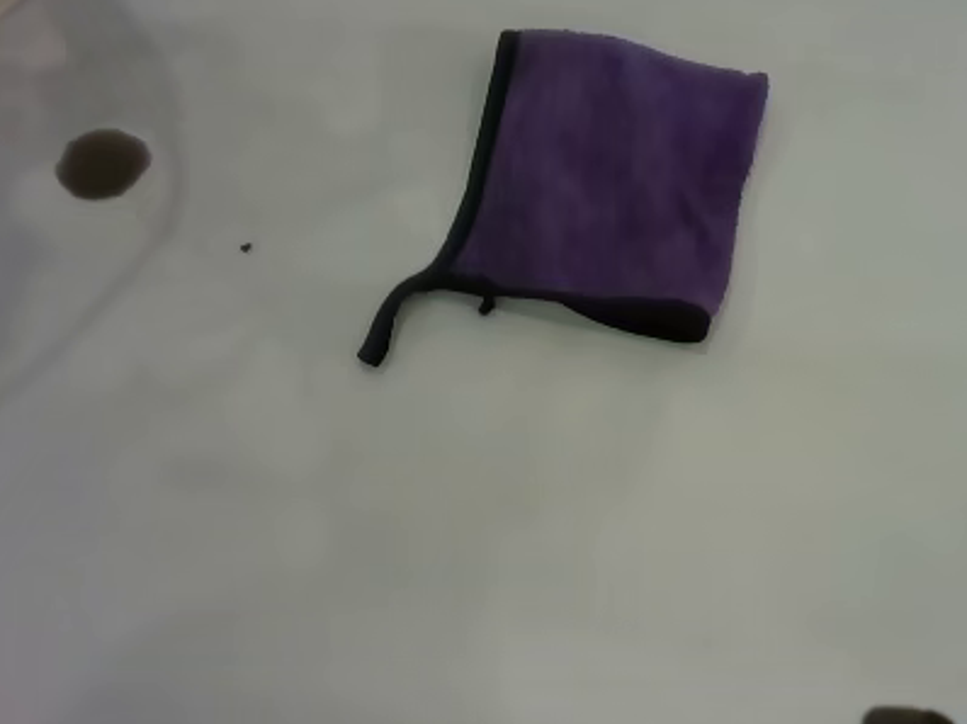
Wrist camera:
[request] Which direction, right or left, would a robot push the stain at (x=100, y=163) to get it to the purple rag?
[reply] right
[request] Would a finger opening of 20 mm be too small for the stain?
[reply] yes
